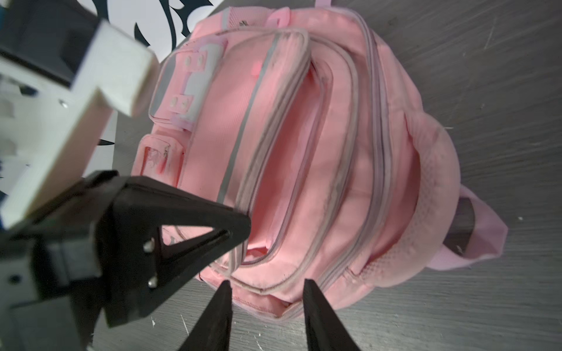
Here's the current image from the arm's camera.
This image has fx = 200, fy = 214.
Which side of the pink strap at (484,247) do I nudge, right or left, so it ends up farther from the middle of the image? left
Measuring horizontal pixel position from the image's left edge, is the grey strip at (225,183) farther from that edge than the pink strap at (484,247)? no
